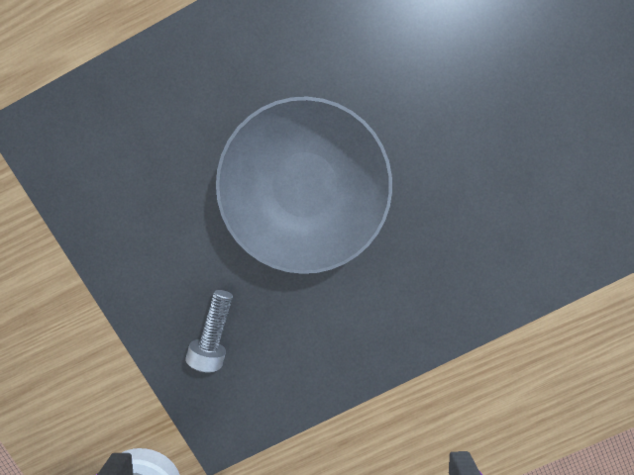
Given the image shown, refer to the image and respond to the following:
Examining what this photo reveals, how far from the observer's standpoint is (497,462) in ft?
1.66

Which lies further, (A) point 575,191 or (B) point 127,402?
(B) point 127,402

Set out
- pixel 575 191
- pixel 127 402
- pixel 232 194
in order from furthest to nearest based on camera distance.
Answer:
1. pixel 127 402
2. pixel 575 191
3. pixel 232 194

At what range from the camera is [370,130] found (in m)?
0.39

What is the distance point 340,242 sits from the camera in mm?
427

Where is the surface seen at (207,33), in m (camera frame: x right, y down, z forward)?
(-0.104, -0.195, 0.414)

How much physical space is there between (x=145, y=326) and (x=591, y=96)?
1.689 feet

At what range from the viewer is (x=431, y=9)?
41.5cm

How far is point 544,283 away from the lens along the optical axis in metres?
0.47

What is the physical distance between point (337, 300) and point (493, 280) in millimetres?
168

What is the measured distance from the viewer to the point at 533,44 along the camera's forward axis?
1.387 ft

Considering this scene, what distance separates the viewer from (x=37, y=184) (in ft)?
1.43

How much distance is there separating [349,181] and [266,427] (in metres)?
0.29

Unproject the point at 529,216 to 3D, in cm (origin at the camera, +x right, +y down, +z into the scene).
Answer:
(22.1, -2.2, 45.3)

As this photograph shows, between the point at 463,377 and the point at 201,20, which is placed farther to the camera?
the point at 463,377

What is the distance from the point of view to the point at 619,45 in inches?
16.72

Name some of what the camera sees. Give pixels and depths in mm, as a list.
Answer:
- bowl (304,185): 438 mm
- bolt (209,346): 441 mm

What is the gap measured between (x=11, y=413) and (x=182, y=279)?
0.815ft
